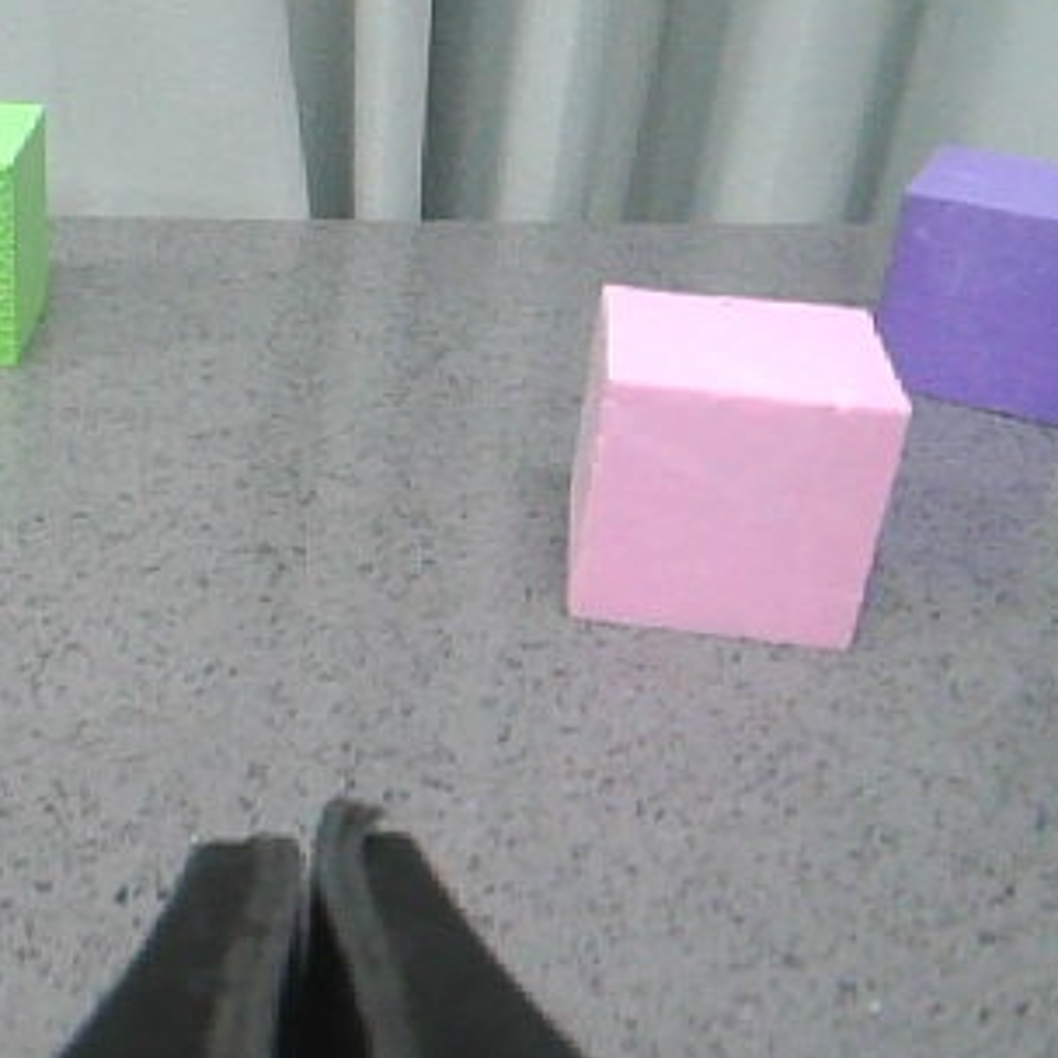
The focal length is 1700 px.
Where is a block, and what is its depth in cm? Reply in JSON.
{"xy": [743, 422], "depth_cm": 35.6}
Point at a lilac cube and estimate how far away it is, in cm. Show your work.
Pixel: (1007, 245)
Opposite edges: (975, 407), (1032, 163)
Apparent size = sqrt((1032 - 975)^2 + (407 - 163)^2) = 251 px
Actual size ≈ 7.5 cm
Distance from the camera = focal length * actual size / apparent size = 1700 * 7.5 / 251 = 50.8 cm
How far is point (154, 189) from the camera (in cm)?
61.6
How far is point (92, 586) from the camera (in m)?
0.385
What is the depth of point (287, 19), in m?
0.608
